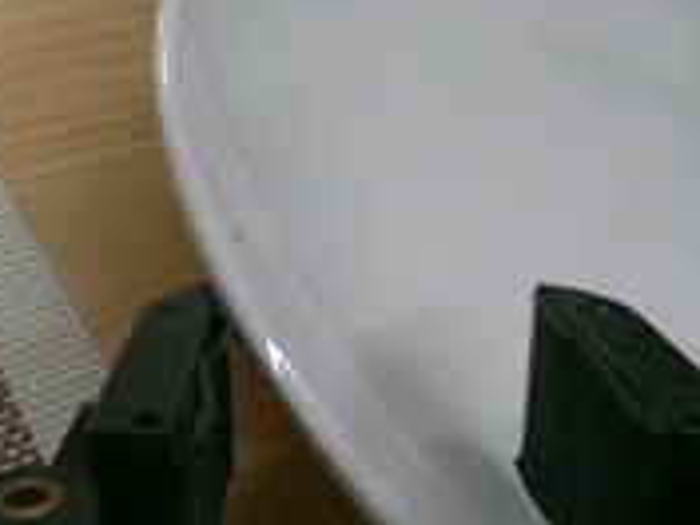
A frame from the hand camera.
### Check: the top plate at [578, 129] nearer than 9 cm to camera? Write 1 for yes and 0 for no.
0

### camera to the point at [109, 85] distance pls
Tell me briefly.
I'd say 16.9 cm.

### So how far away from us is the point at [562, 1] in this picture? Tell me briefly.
That's 21.5 cm.

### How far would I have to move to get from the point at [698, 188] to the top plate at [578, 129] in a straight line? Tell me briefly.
Just about 3.3 cm.

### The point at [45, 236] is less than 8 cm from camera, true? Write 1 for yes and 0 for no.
0

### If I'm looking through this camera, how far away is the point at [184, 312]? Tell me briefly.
Around 9.2 cm.

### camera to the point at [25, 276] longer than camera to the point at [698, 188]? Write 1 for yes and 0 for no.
0

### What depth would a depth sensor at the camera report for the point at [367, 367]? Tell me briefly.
Maybe 12.0 cm.

